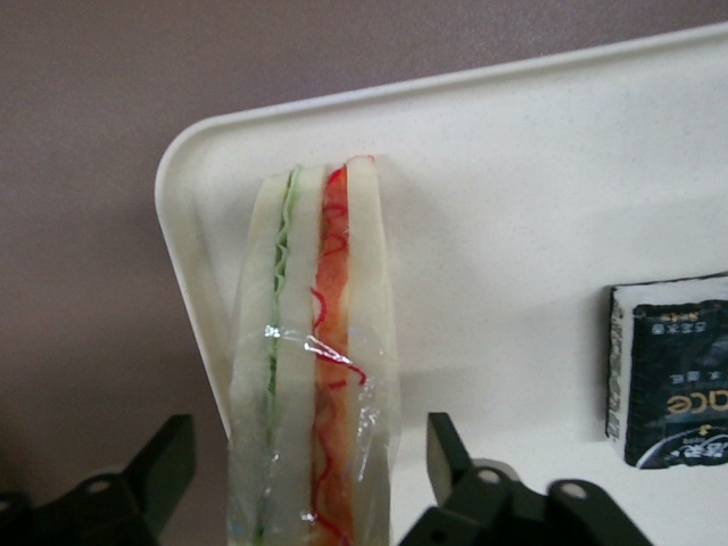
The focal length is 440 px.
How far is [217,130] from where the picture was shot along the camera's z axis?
17.6 cm

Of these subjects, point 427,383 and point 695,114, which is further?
point 427,383

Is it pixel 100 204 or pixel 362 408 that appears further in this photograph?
pixel 100 204

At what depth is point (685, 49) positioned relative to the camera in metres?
0.16

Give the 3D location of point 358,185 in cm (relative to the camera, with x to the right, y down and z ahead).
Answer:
(-0.3, -3.5, 16.4)

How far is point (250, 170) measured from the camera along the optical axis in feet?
0.60

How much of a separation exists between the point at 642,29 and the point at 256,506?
203 mm

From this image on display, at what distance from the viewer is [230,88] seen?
6.87 inches

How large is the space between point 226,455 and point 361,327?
14.3 centimetres

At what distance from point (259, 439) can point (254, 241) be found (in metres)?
0.07

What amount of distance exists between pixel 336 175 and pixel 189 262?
0.248ft

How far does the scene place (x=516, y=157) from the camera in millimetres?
172

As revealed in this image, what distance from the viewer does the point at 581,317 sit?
0.19 metres

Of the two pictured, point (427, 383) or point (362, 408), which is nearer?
point (362, 408)

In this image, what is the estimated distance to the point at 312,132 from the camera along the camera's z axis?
0.17 m

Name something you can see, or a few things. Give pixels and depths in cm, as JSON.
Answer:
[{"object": "plastic-wrapped white-bread sandwich wedge", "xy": [313, 363], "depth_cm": 13.3}]

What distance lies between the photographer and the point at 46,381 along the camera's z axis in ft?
0.75

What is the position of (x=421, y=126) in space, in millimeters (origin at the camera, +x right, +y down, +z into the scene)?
(21, -59, 172)
